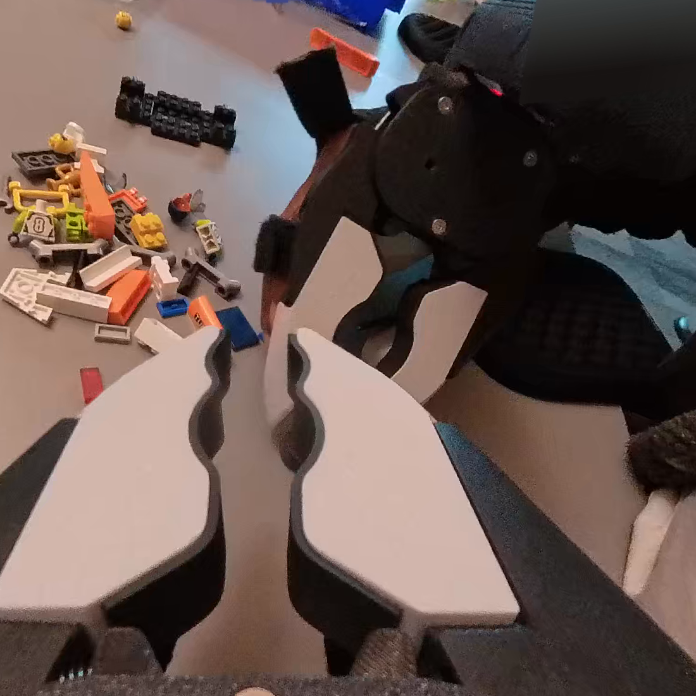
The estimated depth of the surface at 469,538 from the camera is 8 centimeters.
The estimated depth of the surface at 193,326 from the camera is 25 centimeters.
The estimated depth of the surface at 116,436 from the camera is 8 centimeters.
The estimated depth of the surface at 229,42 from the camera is 45 centimeters.
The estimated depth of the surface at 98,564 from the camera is 6 centimeters.
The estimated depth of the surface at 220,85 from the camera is 40 centimeters.
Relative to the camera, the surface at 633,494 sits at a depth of 32 centimeters.
